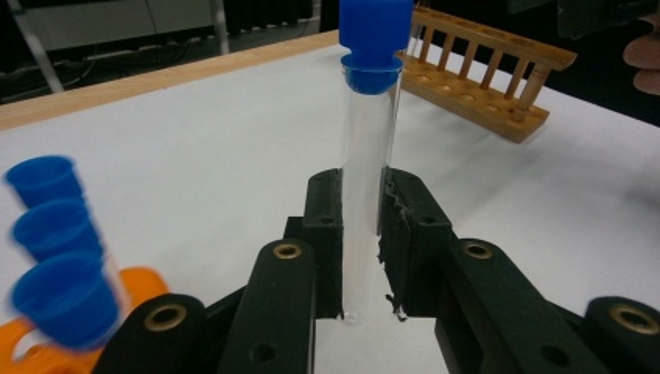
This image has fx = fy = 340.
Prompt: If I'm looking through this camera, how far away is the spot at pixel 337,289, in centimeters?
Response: About 8.2 cm.

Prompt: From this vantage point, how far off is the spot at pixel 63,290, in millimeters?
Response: About 70 mm.

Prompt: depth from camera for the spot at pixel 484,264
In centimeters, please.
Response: About 6.7 cm.

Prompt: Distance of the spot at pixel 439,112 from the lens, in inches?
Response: About 15.0 in.

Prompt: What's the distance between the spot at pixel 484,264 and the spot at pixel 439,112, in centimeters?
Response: About 34.3 cm.

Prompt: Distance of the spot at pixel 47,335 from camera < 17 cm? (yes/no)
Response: Yes.

